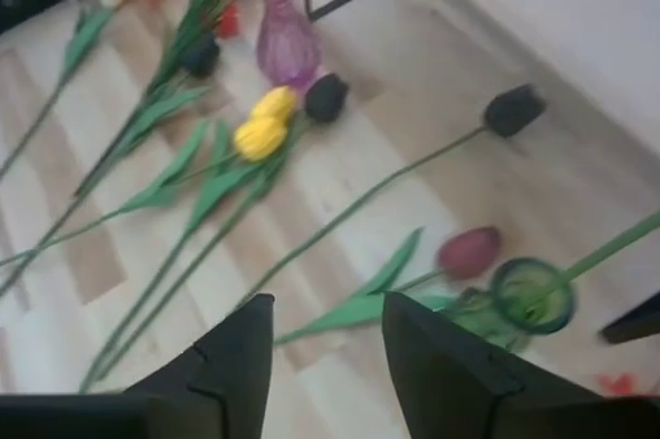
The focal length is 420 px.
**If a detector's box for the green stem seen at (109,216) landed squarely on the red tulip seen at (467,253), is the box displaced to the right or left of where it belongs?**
right

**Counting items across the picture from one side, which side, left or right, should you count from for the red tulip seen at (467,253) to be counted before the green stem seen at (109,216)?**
right

